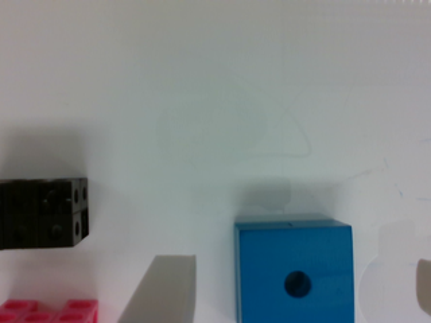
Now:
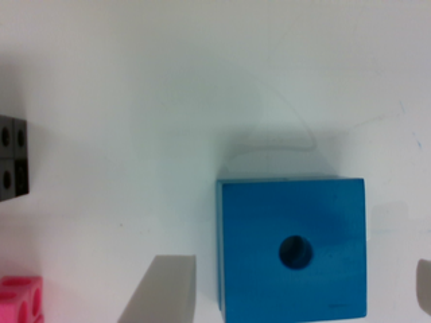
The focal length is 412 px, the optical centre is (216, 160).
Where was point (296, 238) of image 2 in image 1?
[299, 272]
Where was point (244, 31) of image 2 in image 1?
[256, 105]
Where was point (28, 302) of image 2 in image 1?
[91, 321]
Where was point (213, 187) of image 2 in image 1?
[232, 229]
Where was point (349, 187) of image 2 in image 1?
[339, 233]
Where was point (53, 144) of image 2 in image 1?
[107, 196]
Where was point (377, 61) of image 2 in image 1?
[364, 126]
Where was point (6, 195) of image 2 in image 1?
[76, 240]
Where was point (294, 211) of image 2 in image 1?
[296, 252]
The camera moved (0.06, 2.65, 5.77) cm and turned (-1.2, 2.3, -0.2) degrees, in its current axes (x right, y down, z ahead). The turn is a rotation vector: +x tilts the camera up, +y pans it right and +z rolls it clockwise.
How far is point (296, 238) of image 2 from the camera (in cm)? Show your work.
Match in image 1: (299, 272)
Lens distortion: small
Without the rotation = (299, 272) rotated by (1.2, -2.3, 0.2) degrees = (281, 262)
Disparity in y = 262 - 238 = 24 px
Pixels from centre = 262 - 160 = 102 px
Depth = (focal length * move down - pixels from centre * move ahead) / disparity = (412 * 2.65 - 102 * 5.77) / 24 = (1091.8 - 588.54) / 24 = 503.26 / 24 = 21.0 cm
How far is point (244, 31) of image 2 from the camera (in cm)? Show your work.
Match in image 1: (256, 105)
Lens distortion: small
Without the rotation = (256, 105) rotated by (1.2, -2.3, 0.2) degrees = (240, 96)
Disparity in y = 96 - 31 = 65 px
Pixels from centre = 96 - 160 = -64 px
Depth = (focal length * move down - pixels from centre * move ahead) / disparity = (412 * 2.65 - (-64) * 5.77) / 65 = (1091.8 - (-369.28)) / 65 = 1461.08 / 65 = 22.5 cm
